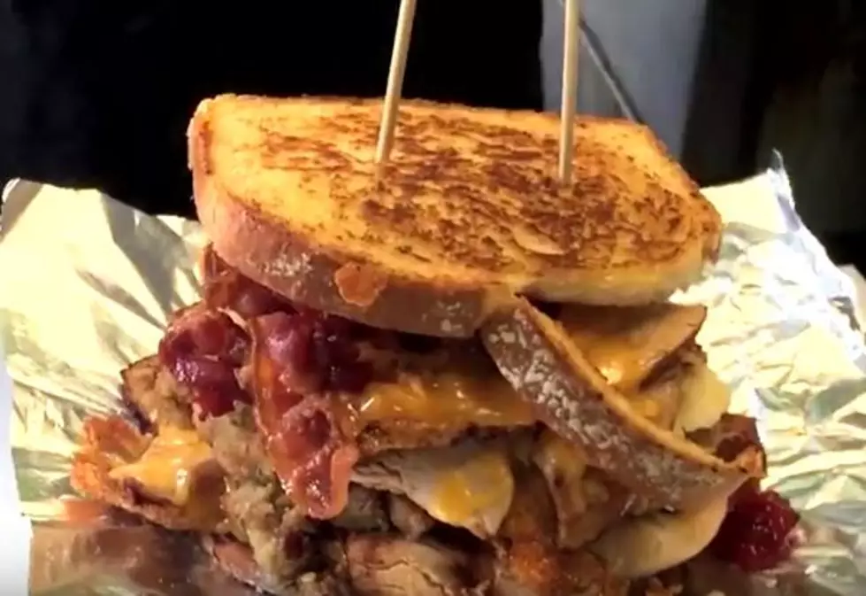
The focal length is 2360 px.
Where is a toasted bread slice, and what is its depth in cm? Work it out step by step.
Location: (440, 211)
Opposite edges: (197, 189), (719, 233)
Span in pixels = √((719 - 197)² + (233 - 189)²) = 524 px
True span ≈ 13.1 cm
Depth = focal length · true span / span in pixels = 2360 · 13.1 / 524 = 59.0 cm
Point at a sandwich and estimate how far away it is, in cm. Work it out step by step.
Location: (438, 360)
Opposite edges: (167, 334), (751, 424)
Span in pixels = √((751 - 167)² + (424 - 334)²) = 591 px
True span ≈ 14.3 cm
Depth = focal length · true span / span in pixels = 2360 · 14.3 / 591 = 57.1 cm
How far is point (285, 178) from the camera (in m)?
0.595
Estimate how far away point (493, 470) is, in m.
0.554
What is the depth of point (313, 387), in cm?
55.6
